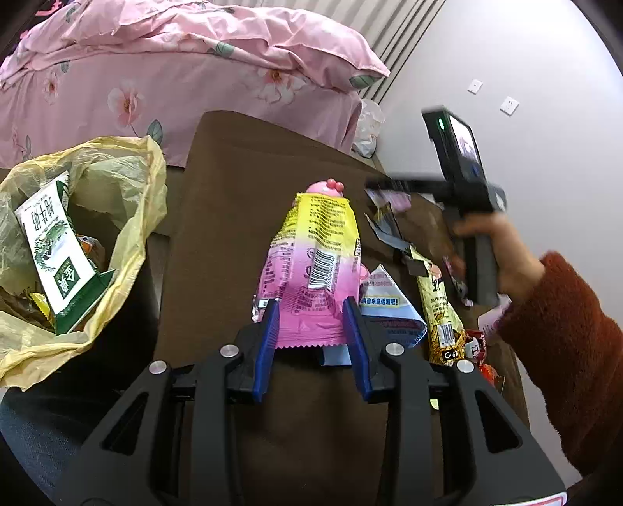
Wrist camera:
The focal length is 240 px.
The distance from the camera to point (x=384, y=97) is 183.6 centimetres.
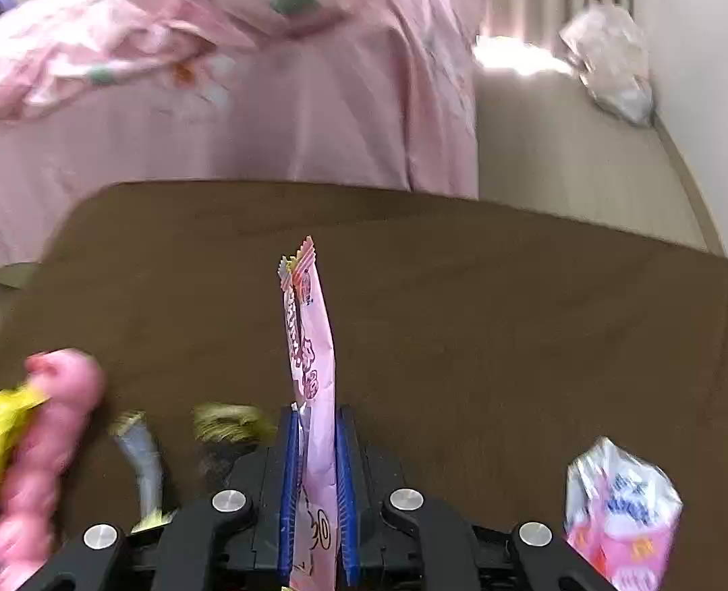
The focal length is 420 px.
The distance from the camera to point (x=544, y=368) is 18.3 centimetres.
